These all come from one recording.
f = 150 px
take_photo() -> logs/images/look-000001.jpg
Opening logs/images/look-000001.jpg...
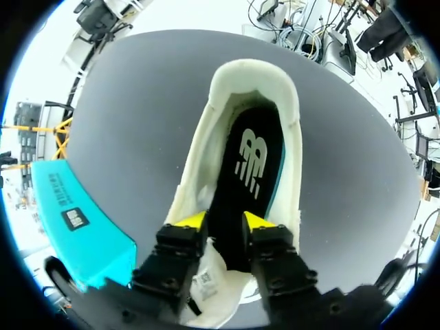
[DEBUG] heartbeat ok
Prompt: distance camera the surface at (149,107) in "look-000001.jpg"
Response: It's roughly 19.2 centimetres from the lens.

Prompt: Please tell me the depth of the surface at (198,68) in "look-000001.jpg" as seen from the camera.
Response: Roughly 17.8 centimetres.

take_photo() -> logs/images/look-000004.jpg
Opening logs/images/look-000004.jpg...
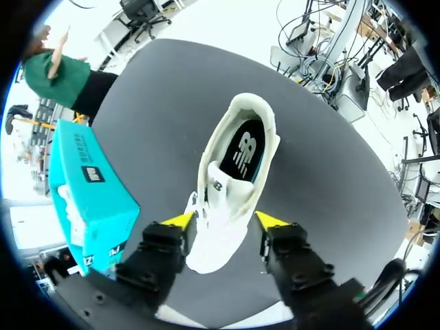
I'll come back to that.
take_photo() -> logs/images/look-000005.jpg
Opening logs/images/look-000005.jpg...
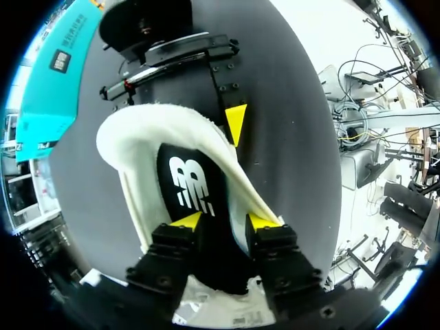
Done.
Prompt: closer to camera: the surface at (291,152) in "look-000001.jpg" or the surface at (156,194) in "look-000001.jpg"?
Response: Looks like the surface at (291,152) in "look-000001.jpg".

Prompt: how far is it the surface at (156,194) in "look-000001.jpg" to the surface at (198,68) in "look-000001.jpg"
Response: About 19.8 centimetres apart.

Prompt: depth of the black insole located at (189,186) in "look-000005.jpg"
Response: It's 12.2 centimetres away.

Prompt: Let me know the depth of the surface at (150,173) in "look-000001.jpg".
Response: Its depth is about 19.6 centimetres.

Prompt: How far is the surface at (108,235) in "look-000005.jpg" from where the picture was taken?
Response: 18.9 centimetres or so.

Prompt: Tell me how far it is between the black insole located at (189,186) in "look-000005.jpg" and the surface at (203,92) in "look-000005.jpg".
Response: It's about 10.5 centimetres.

